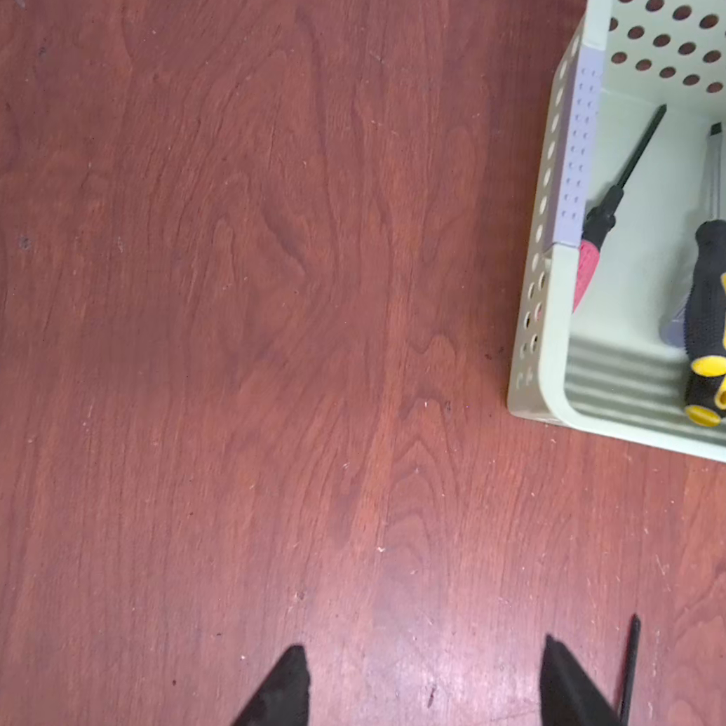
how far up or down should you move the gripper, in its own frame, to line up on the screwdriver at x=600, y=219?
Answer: The gripper should go 0.047 m up.
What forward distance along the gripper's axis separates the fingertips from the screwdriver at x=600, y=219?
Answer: That'd be 0.212 m.
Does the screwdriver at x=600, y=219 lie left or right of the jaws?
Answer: The screwdriver at x=600, y=219? right.
